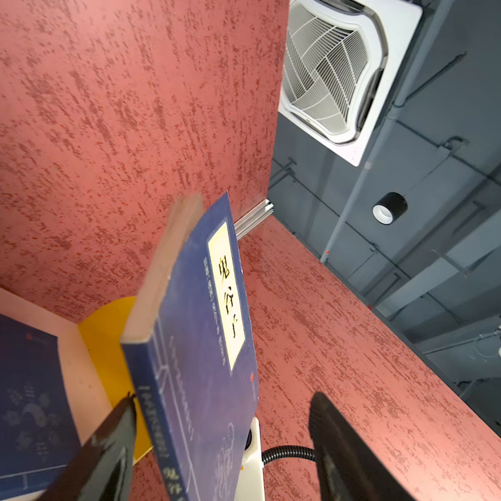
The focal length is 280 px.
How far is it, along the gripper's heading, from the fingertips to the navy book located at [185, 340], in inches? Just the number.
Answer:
0.5
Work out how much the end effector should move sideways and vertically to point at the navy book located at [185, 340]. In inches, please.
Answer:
0.5 left, 0.6 up
